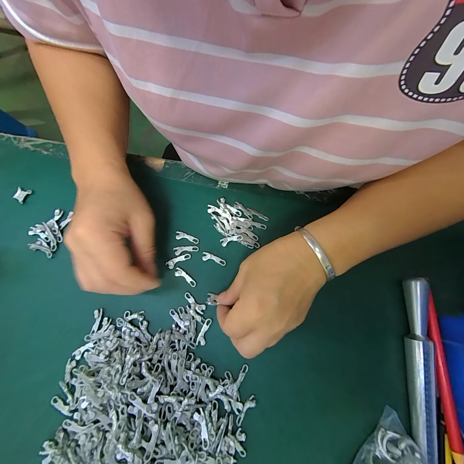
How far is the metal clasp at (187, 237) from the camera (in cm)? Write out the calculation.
Endpoints: (175, 235), (199, 240)
True size ≈ 2.8 cm
Size in pixels = √((199 − 175)² + (240 − 235)²) = 25 px
Focal length ≈ 220 px
Distance = focal length × true size / size in pixels = 220 × 2.8 / 25 = 24.6 cm
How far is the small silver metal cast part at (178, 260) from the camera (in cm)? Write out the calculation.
Endpoints: (167, 267), (190, 254)
True size ≈ 3.0 cm
Size in pixels = √((190 − 167)² + (267 − 254)²) = 26 px
Distance = focal length × true size / size in pixels = 220 × 3.0 / 26 = 25.4 cm
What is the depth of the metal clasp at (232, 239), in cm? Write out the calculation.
Endpoints: (220, 243), (242, 236)
True size ≈ 2.6 cm
Size in pixels = √((242 − 220)² + (243 − 236)²) = 23 px
Distance = focal length × true size / size in pixels = 220 × 2.6 / 23 = 24.9 cm
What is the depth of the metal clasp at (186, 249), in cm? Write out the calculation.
Endpoints: (174, 252), (198, 246)
True size ≈ 2.9 cm
Size in pixels = √((198 − 174)² + (252 − 246)²) = 25 px
Distance = focal length × true size / size in pixels = 220 × 2.9 / 25 = 25.5 cm
